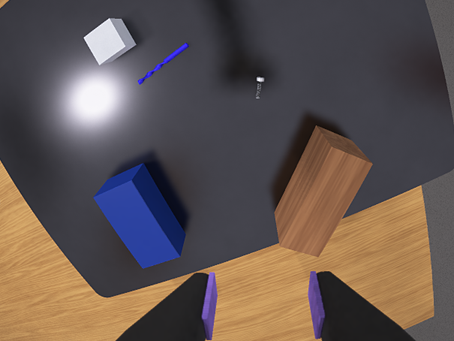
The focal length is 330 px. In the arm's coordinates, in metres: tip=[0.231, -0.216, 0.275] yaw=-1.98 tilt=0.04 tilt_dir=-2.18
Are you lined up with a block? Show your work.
Block: at (320, 191)
Where the gripper would land: (250, 114)
Offset right in the image ≈ 0.062 m
Offset up in the image ≈ -0.058 m
Image right, in the arm's axes = (cos(yaw), sin(yaw)) = (cos(-1.98), sin(-1.98)) = (-0.398, -0.917)
Image up, in the arm's axes = (-sin(yaw), cos(yaw)) = (0.917, -0.398)
Move = offset right × image right + offset up × image up = 0.062 × (-0.398, -0.917) + (-0.058) × (0.917, -0.398) = (-0.078, -0.034) m
New position = tip + move = (0.231, -0.216) + (-0.078, -0.034) = (0.153, -0.250) m
Distance to move = √((-0.078)² + (-0.034)²) = 0.085 m
Lined up (within 0.02 m)? 0.085 ≥ 0.02, so no
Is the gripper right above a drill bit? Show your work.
Drill bit: at (164, 61)
Where the gripper would land: (250, 114)
Offset right in the image ≈ -0.084 m
Offset up in the image ≈ 0.060 m
Image right, in the arm's axes = (cos(yaw), sin(yaw)) = (cos(-1.98), sin(-1.98)) = (-0.398, -0.917)
Image up, in the arm's axes = (-sin(yaw), cos(yaw)) = (0.917, -0.398)
Move = offset right × image right + offset up × image up = -0.084 × (-0.398, -0.917) + 0.060 × (0.917, -0.398) = (0.088, 0.053) m
New position = tip + move = (0.231, -0.216) + (0.088, 0.053) = (0.319, -0.163) m
Distance to move = √(0.088² + 0.053²) = 0.103 m
Lined up (within 0.02 m)? 0.103 ≥ 0.02, so no
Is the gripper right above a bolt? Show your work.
Bolt: at (259, 86)
Where the gripper would land: (250, 114)
Offset right in the image ≈ 0.010 m
Offset up in the image ≈ 0.029 m
Image right, in the arm's axes = (cos(yaw), sin(yaw)) = (cos(-1.98), sin(-1.98)) = (-0.398, -0.917)
Image up, in the arm's axes = (-sin(yaw), cos(yaw)) = (0.917, -0.398)
Move = offset right × image right + offset up × image up = 0.010 × (-0.398, -0.917) + 0.029 × (0.917, -0.398) = (0.023, -0.021) m
New position = tip + move = (0.231, -0.216) + (0.023, -0.021) = (0.254, -0.237) m
Distance to move = √(0.023² + (-0.021)²) = 0.031 m
Lined up (within 0.02 m)? 0.031 ≥ 0.02, so no
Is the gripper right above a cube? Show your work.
Cube: at (109, 40)
Where the gripper would land: (250, 114)
Offset right in the image ≈ -0.129 m
Offset up in the image ≈ 0.087 m
Image right, in the arm's axes = (cos(yaw), sin(yaw)) = (cos(-1.98), sin(-1.98)) = (-0.398, -0.917)
Image up, in the arm's axes = (-sin(yaw), cos(yaw)) = (0.917, -0.398)
Move = offset right × image right + offset up × image up = -0.129 × (-0.398, -0.917) + 0.087 × (0.917, -0.398) = (0.131, 0.084) m
New position = tip + move = (0.231, -0.216) + (0.131, 0.084) = (0.362, -0.132) m
Distance to move = √(0.131² + 0.084²) = 0.156 m
Lined up (within 0.02 m)? 0.156 ≥ 0.02, so no
